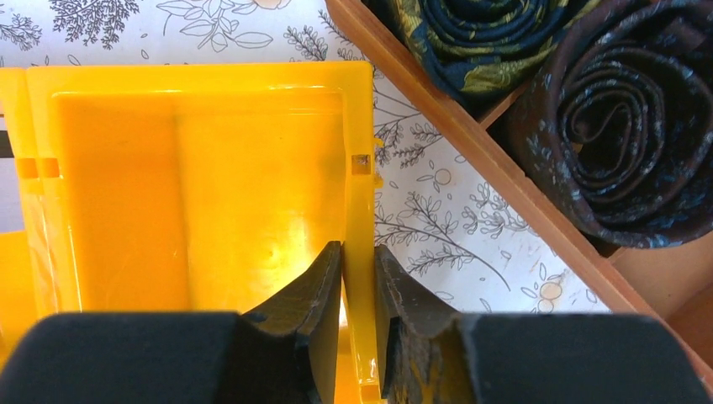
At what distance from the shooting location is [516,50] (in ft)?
0.480

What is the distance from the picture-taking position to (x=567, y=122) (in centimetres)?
16.5

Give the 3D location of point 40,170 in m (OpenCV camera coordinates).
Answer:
(-0.114, -0.013, 0.128)

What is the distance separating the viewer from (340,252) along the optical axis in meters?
0.130

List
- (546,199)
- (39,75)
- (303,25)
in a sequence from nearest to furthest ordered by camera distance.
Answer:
(39,75) → (546,199) → (303,25)

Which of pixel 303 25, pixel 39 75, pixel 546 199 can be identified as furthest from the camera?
pixel 303 25

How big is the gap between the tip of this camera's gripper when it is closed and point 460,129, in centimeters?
6.7

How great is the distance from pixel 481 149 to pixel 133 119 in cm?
15.0

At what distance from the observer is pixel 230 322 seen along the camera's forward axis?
0.108ft

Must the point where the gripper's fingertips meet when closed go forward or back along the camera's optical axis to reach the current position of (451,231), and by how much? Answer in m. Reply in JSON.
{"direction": "forward", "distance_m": 0.060}

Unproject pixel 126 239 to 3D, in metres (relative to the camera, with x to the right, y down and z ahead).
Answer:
(-0.102, 0.014, 0.157)

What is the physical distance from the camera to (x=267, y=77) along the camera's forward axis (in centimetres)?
12.5

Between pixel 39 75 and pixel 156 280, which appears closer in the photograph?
pixel 39 75

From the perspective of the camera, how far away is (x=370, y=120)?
0.418ft

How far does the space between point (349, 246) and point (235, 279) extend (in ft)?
0.316

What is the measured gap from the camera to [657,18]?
133mm

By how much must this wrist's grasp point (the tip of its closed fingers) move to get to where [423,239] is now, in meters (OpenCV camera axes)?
(0.037, 0.001, 0.061)

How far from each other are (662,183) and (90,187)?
233 mm

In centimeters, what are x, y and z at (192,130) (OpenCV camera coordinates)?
(-8.5, -3.9, 18.3)

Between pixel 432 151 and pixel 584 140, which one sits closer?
pixel 584 140

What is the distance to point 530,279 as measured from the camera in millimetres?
212

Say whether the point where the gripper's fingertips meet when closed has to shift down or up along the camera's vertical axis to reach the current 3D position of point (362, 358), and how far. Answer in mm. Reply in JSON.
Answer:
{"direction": "down", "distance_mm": 40}

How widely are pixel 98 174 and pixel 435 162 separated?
6.22 inches

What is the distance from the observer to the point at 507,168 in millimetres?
154

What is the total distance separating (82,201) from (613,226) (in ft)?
0.690

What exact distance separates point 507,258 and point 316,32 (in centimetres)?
16.5
